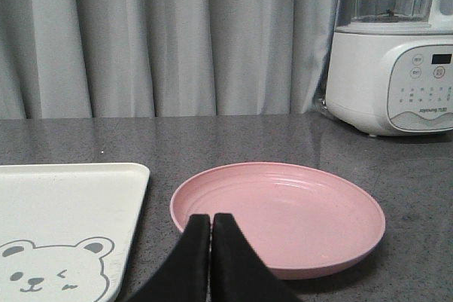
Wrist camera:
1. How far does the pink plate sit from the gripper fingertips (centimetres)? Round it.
27
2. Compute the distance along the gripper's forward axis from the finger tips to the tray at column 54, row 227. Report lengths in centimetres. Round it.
21
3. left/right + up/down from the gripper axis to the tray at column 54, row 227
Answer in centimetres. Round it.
15 left and 13 down
